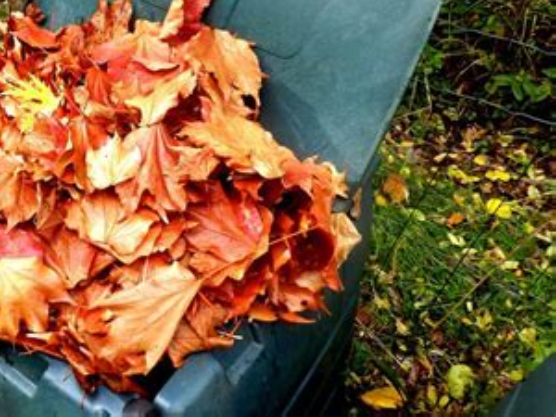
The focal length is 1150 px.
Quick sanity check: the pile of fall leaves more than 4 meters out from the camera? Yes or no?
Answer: no
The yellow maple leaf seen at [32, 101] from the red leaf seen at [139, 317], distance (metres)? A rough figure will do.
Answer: ~0.4 meters
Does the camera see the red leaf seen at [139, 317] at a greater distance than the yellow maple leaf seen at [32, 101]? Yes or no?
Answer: no
